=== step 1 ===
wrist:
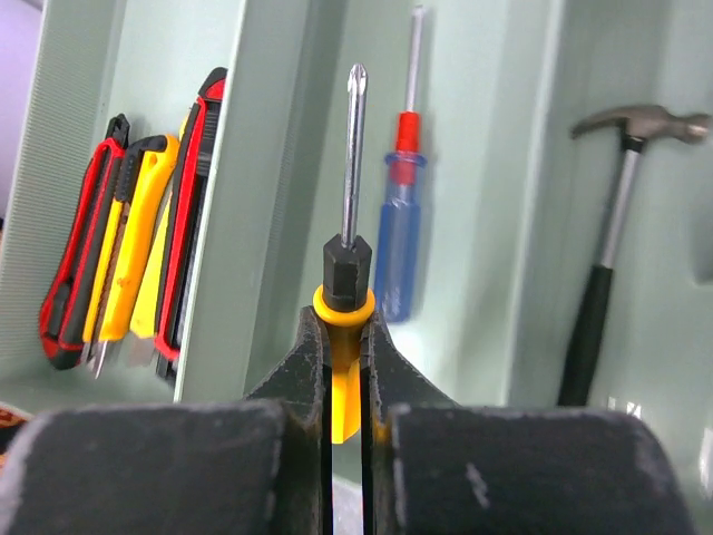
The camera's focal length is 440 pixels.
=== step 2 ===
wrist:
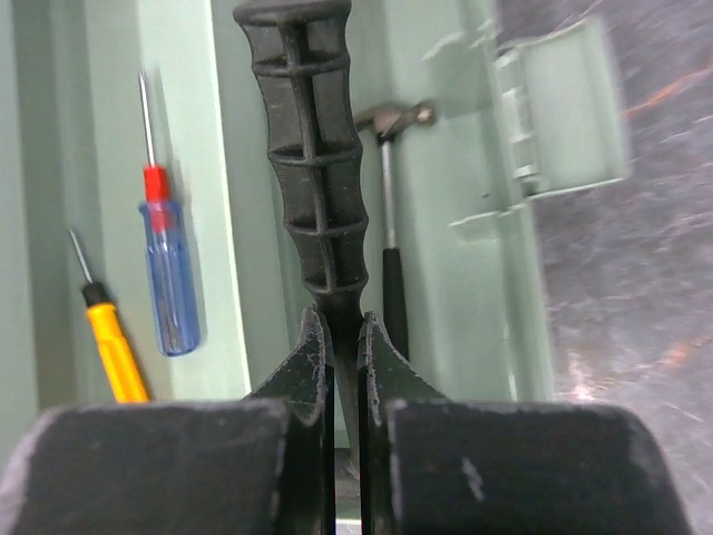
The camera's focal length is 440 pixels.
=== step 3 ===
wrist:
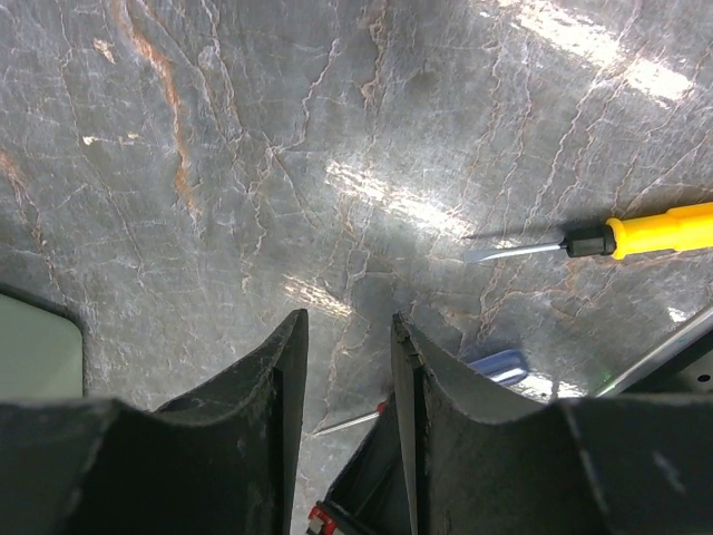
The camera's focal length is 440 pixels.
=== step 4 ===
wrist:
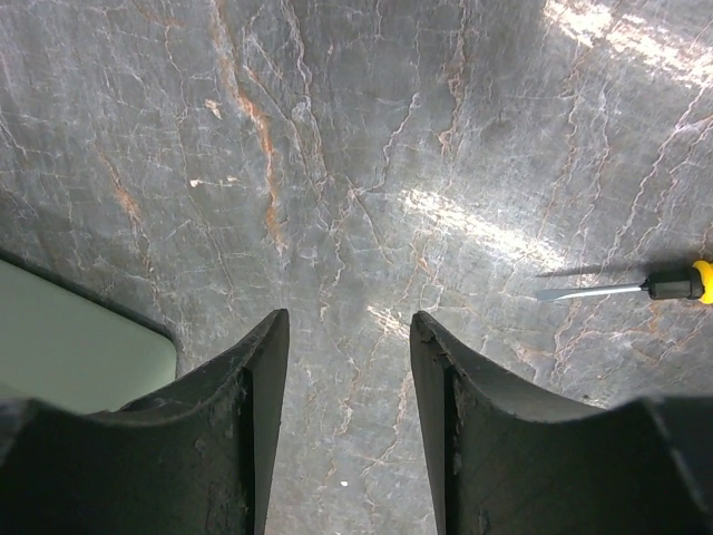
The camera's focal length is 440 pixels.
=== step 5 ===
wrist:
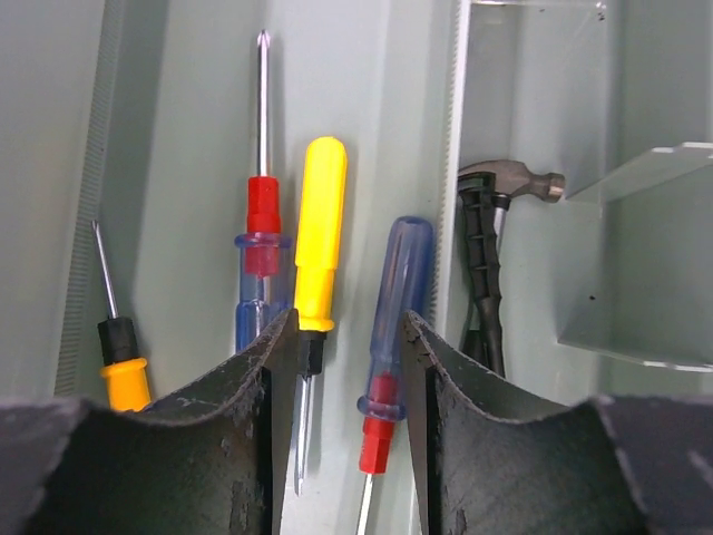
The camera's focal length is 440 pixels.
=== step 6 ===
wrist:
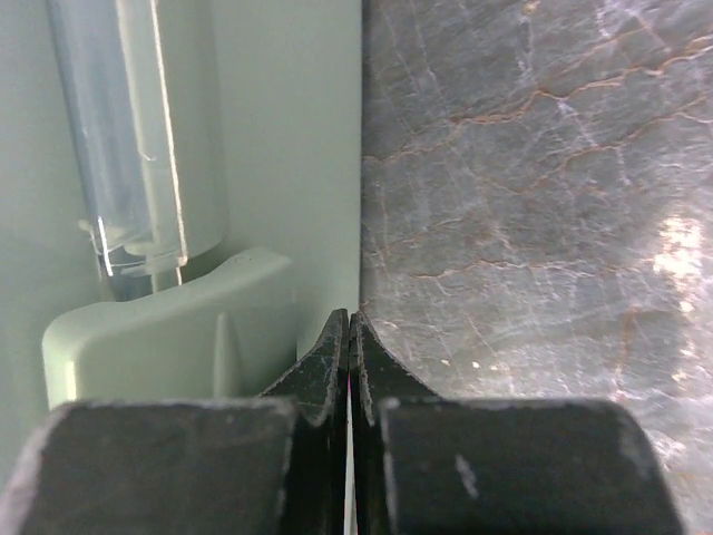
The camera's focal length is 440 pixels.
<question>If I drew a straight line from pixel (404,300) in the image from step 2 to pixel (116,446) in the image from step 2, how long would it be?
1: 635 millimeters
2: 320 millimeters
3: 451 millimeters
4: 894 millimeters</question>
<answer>2</answer>
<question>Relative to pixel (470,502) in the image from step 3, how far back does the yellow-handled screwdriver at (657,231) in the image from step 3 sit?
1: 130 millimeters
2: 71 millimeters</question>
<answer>1</answer>
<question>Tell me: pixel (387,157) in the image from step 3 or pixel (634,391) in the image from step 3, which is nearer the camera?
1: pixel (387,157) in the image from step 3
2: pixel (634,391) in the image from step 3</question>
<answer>1</answer>
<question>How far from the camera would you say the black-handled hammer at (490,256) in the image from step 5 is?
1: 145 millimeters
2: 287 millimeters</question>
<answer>2</answer>
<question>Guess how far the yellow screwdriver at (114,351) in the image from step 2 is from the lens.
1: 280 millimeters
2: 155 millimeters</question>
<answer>1</answer>
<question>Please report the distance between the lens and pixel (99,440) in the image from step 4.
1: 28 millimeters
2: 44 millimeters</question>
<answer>2</answer>
